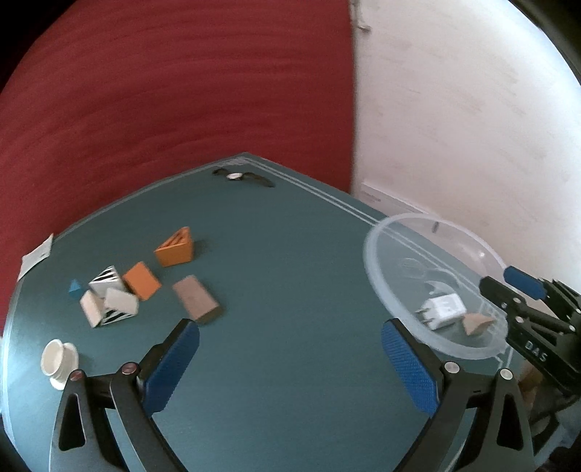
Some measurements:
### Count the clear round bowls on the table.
One

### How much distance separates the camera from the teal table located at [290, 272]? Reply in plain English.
Its depth is about 25.5 centimetres.

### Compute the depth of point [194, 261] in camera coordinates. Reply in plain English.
27.1 centimetres from the camera.

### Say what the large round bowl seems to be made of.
It seems to be made of clear plastic.

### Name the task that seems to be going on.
Putting blocks into a bowl

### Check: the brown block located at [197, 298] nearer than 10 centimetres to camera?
No

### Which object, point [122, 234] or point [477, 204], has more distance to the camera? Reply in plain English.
Point [477, 204] is further away.

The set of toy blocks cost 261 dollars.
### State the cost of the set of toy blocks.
261 dollars

